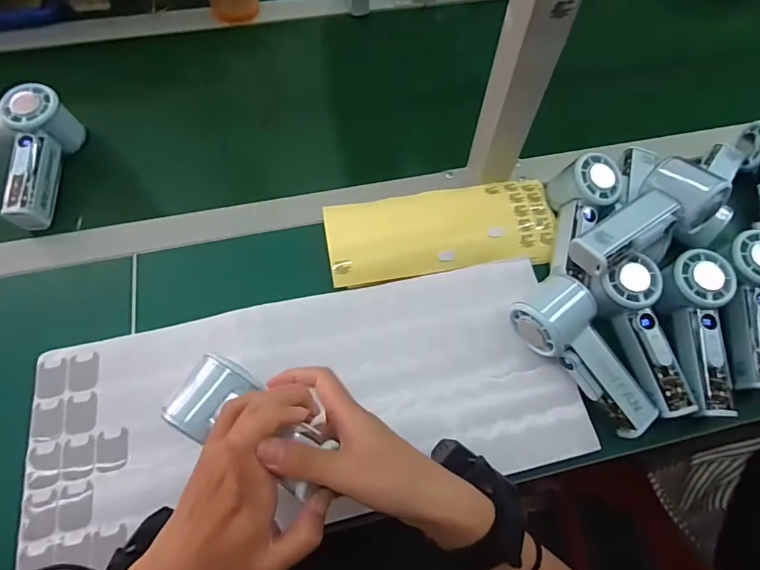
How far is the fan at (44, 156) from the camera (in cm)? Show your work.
Endpoints: (40, 83), (42, 232)
True size ≈ 15.9 cm
Size in the image = √((42 − 40)² + (232 − 83)²) = 149 px
Focal length ≈ 440 px
Depth = focal length × true size ÷ size in the image = 440 × 15.9 ÷ 149 = 47.0 cm
